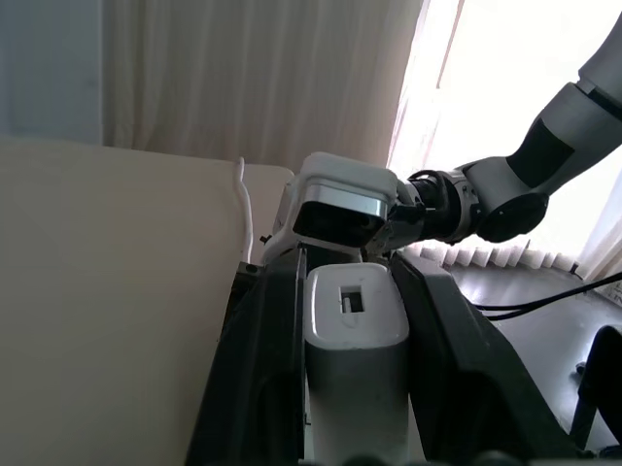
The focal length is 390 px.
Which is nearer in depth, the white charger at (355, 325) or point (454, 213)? white charger at (355, 325)
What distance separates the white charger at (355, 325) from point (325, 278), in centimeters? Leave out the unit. 1.8
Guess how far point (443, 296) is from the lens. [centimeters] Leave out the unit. 7.2
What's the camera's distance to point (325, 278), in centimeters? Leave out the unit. 9.2
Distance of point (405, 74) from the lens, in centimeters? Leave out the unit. 138.2
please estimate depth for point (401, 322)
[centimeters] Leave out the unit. 7.8
